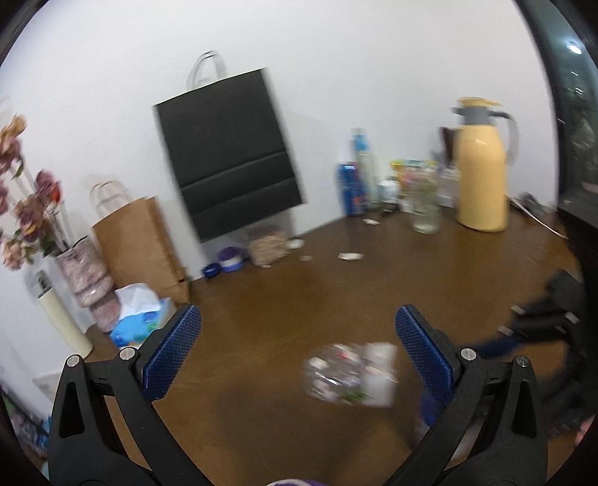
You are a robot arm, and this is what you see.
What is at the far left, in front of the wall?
A vase of flowers
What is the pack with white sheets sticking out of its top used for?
Wiping or cleaning things
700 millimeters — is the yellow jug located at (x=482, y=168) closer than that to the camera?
yes
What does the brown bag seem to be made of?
The brown bag seems to be made of paper.
